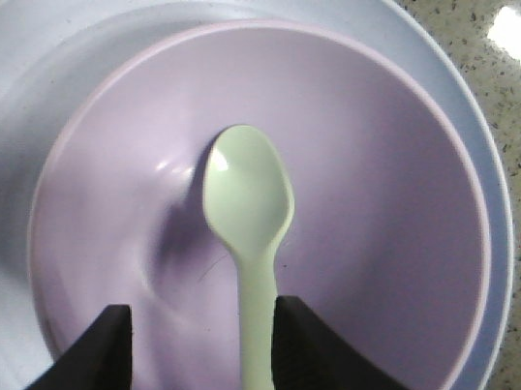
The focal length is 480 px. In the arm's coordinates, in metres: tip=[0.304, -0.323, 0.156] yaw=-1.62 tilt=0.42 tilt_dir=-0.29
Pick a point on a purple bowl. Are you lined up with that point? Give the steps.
Purple bowl: at (386, 251)
Spot straight below the gripper: (181, 296)
Error right in the image ≈ 0.072 m
Error up in the image ≈ 0.019 m
Image right, in the arm's axes = (cos(yaw), sin(yaw)) = (cos(-1.62), sin(-1.62)) = (-0.049, -0.999)
Image up, in the arm's axes = (-sin(yaw), cos(yaw)) = (0.999, -0.049)
Move = error right × image right + error up × image up = 0.072 × (-0.049, -0.999) + 0.019 × (0.999, -0.049) = (0.015, -0.073) m
Goal = tip + move = (0.304, -0.323) + (0.015, -0.073) = (0.319, -0.396) m
Distance to move = √(0.015² + (-0.073)²) = 0.075 m
Lined up (within 0.02 m)? 0.075 ≥ 0.02, so no
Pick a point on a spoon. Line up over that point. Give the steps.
Spoon: at (248, 202)
Spot straight below the gripper: (181, 296)
Error right in the image ≈ 0.024 m
Error up in the image ≈ 0.035 m
Image right, in the arm's axes = (cos(yaw), sin(yaw)) = (cos(-1.62), sin(-1.62)) = (-0.049, -0.999)
Image up, in the arm's axes = (-sin(yaw), cos(yaw)) = (0.999, -0.049)
Move = error right × image right + error up × image up = 0.024 × (-0.049, -0.999) + 0.035 × (0.999, -0.049) = (0.034, -0.026) m
Goal = tip + move = (0.304, -0.323) + (0.034, -0.026) = (0.338, -0.349) m
Distance to move = √(0.034² + (-0.026)²) = 0.043 m
Already lined up (within 0.02 m)? 0.043 ≥ 0.02, so no
